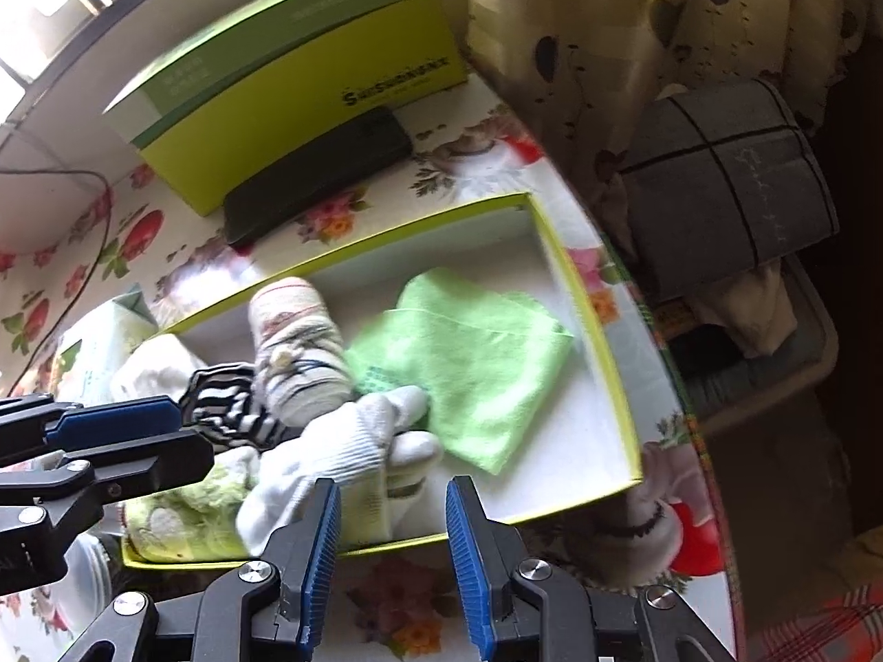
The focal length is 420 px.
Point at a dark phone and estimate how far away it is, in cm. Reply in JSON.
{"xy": [369, 141], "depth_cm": 28.8}
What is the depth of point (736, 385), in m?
0.41
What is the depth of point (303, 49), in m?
0.24
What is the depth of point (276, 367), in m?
0.20
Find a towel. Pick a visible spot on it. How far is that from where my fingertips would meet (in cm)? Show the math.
Where the fingertips would meet: pixel (393, 496), depth ≈ 12.9 cm
Towel: pixel (487, 355), depth ≈ 20.3 cm
Ahead = object depth - fingertip depth = 20.3 - 12.9 = 7.4 cm
Right of the fingertips ≈ 4.7 cm
Down from the fingertips ≈ -4.9 cm
Total distance = √(ahead² + right² + down²) = √(7.4² + 4.7² + (-4.9)²) = 10.0 cm
